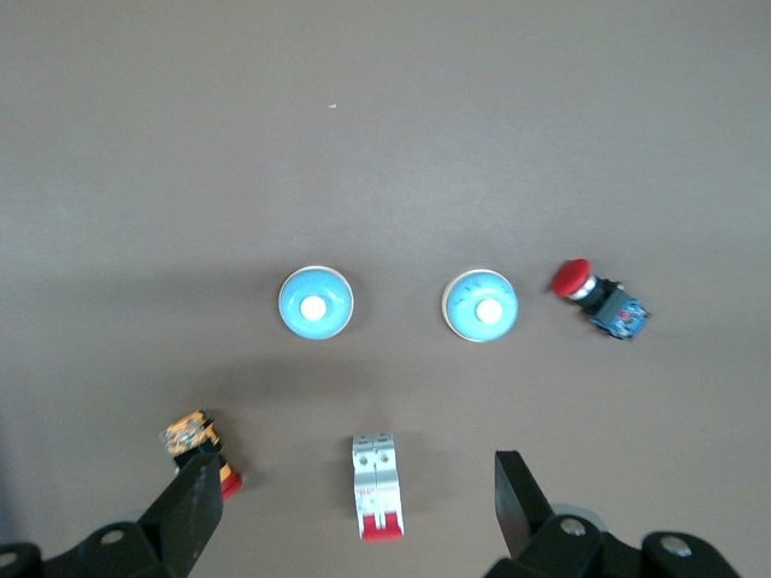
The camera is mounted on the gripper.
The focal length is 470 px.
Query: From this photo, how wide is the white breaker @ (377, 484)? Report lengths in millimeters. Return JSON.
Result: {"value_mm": 35}
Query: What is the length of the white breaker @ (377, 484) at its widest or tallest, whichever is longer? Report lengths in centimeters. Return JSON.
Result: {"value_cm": 8.2}
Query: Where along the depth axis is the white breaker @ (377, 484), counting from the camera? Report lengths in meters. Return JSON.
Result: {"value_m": 0.367}
